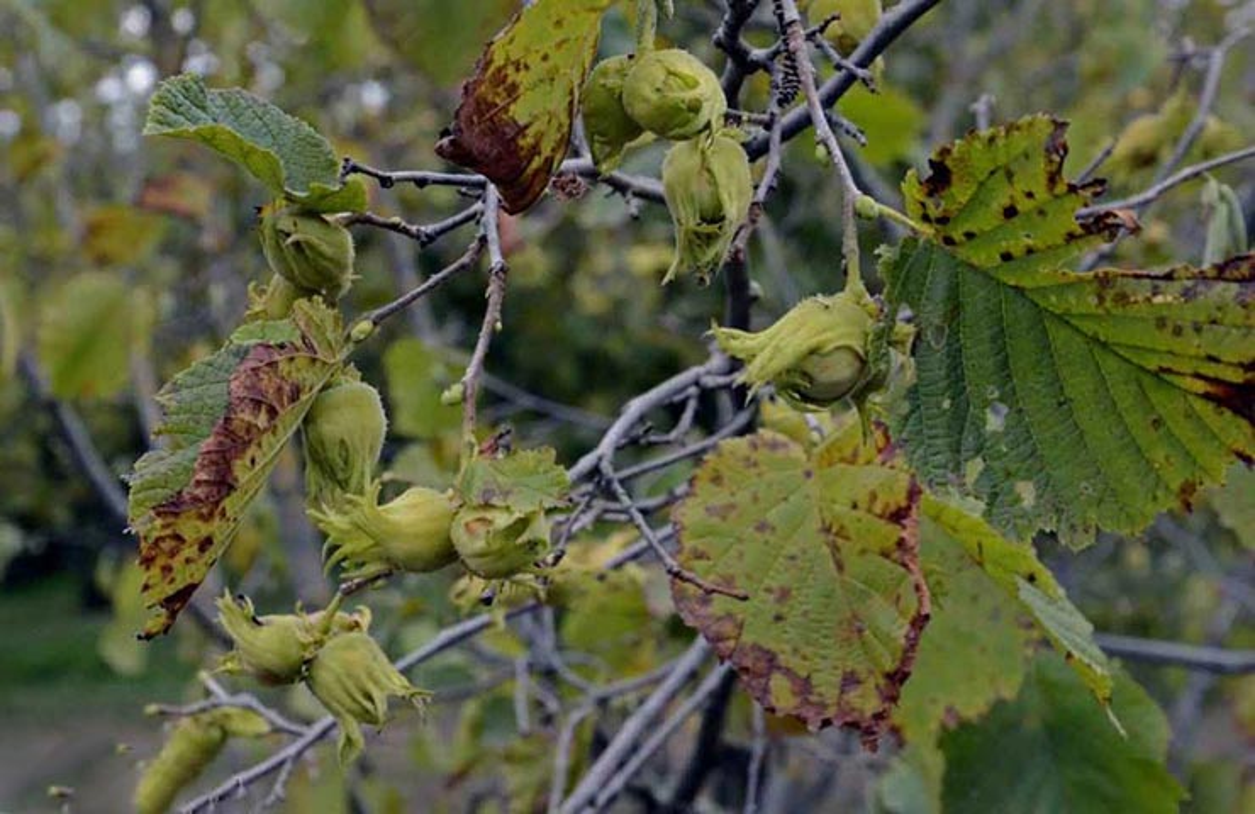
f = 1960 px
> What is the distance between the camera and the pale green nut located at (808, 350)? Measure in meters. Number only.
0.372
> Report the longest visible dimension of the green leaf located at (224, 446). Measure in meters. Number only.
0.073
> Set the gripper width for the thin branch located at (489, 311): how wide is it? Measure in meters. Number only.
0.003
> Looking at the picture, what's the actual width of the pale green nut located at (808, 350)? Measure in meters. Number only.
0.020
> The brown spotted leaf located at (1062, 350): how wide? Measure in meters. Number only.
0.081
